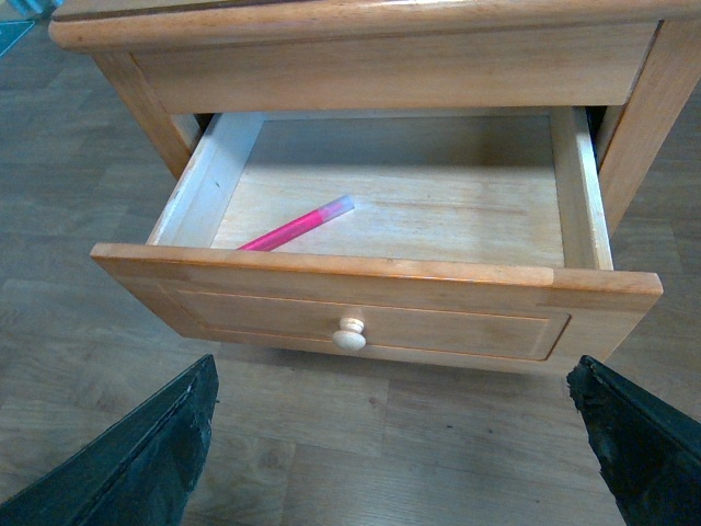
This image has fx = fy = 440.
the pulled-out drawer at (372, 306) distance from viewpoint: 297 millimetres
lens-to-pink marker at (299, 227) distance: 425 millimetres
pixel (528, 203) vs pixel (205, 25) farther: Pixel (528, 203)
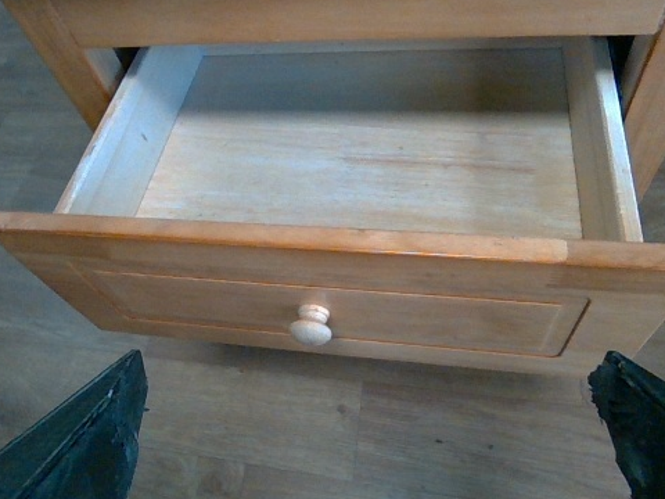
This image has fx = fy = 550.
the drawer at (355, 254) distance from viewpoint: 267 millimetres
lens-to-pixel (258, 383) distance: 662 millimetres
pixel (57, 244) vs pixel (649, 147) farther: Pixel (649, 147)
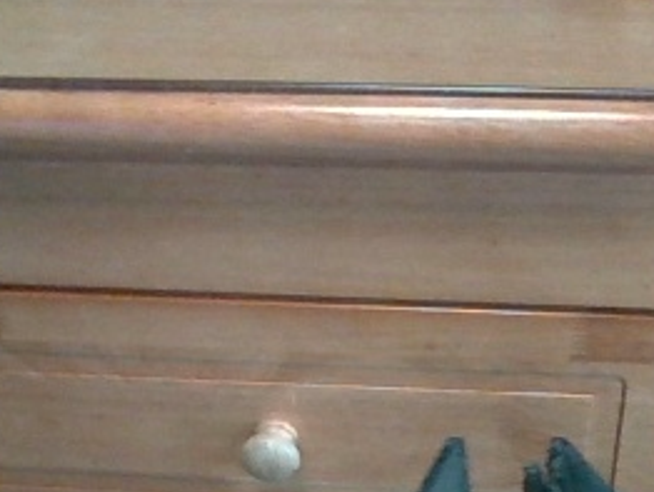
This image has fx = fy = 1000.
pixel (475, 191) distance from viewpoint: 351 millimetres
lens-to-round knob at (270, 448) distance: 414 millimetres
